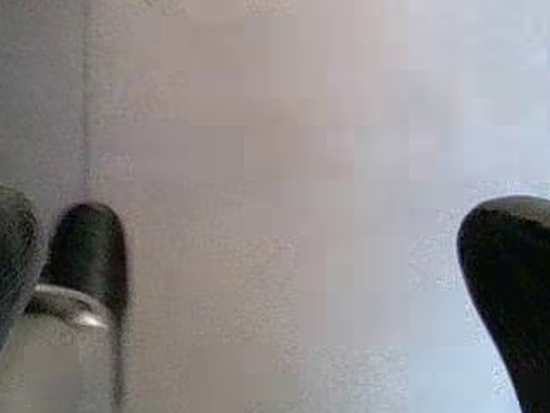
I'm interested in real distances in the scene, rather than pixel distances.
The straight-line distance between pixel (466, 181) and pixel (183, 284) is 27.3cm.
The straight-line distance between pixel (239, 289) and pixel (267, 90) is 18.0cm.
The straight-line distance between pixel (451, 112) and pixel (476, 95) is 2.9cm.
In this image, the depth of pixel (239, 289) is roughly 62.9cm.
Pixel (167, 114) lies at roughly 60.3cm from the camera.
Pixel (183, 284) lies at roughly 62.0cm from the camera.
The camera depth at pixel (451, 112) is 64.5cm.
